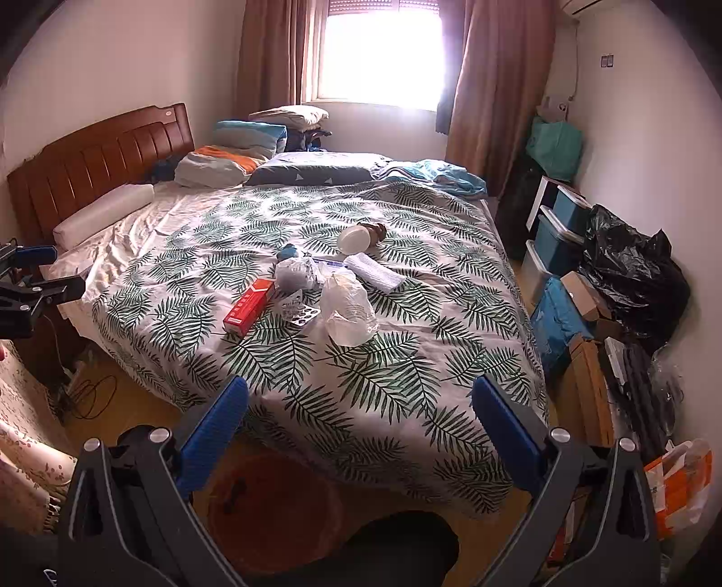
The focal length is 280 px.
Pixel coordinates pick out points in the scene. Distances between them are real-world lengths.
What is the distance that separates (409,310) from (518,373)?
0.248 metres

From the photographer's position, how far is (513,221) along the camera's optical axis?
1729mm

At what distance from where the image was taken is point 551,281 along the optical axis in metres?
1.139

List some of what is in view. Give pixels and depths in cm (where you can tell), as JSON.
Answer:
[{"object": "clear plastic bag", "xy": [346, 306]}, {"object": "wooden headboard", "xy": [99, 158]}, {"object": "crumpled grey bag", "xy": [295, 272], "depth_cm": 54.8}, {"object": "silver pill blister", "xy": [305, 313], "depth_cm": 52.3}, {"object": "reddish-brown bin", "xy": [275, 510]}, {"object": "black rubbish bag", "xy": [632, 271]}]

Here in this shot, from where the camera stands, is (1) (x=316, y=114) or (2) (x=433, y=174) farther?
(1) (x=316, y=114)

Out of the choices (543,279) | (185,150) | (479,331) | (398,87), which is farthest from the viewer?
(398,87)

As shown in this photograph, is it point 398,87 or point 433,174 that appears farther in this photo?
point 398,87

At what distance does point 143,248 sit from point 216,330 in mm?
579

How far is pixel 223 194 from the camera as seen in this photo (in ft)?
3.687

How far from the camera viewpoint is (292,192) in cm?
110.1

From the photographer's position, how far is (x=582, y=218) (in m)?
1.076

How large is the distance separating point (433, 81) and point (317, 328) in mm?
2299

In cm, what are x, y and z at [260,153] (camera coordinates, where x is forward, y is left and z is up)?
(137.6, 55.9, 84.6)

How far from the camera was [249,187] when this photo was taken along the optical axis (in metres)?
1.185

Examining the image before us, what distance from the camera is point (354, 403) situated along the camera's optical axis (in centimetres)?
39.0

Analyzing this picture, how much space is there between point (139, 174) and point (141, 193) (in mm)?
466

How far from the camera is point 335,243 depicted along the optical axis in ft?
2.448

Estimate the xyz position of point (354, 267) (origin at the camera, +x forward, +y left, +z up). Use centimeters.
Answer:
(61.1, 0.6, 7.4)
